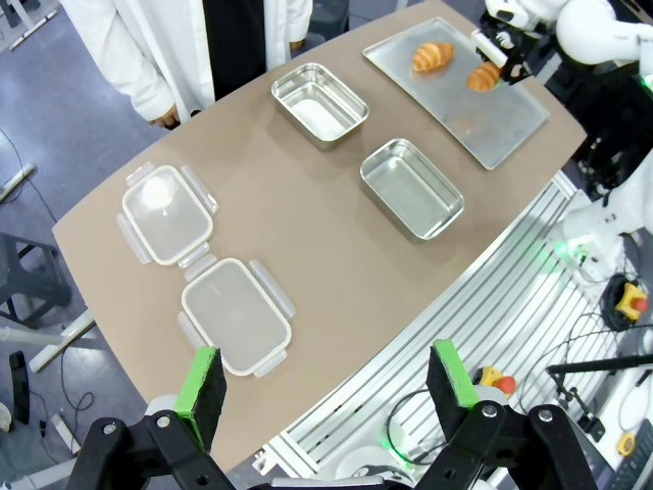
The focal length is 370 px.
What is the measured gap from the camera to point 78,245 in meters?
0.627

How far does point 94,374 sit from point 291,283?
1.279 m

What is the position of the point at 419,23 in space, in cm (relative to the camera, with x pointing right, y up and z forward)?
(25.4, 61.4, 85.3)

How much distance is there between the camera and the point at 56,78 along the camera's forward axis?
1.730 metres

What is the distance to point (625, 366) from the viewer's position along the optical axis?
1.566 ft

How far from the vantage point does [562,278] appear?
83.0cm

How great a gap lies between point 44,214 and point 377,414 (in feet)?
5.959

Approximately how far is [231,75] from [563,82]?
217.4cm

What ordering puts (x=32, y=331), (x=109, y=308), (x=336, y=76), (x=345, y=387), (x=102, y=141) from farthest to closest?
(x=102, y=141) > (x=32, y=331) > (x=336, y=76) > (x=345, y=387) > (x=109, y=308)

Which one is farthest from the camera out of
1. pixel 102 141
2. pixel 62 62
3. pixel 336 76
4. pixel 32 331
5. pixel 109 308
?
pixel 62 62

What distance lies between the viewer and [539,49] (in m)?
1.927

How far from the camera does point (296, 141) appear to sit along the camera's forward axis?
2.349ft

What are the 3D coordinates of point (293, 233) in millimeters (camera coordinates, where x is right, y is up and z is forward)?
(-59, 31, 662)

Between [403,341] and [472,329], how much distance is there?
168 mm

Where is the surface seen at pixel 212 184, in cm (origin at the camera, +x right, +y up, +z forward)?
(-21.7, 12.7, 67.8)

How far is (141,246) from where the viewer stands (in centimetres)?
63.3

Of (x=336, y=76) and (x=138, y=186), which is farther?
(x=336, y=76)

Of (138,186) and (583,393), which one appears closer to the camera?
(138,186)

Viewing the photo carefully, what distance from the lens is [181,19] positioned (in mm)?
539

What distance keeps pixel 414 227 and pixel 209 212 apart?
382 millimetres

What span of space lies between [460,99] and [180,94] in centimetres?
64.9

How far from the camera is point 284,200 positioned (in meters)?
0.678

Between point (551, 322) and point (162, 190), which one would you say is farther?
point (551, 322)
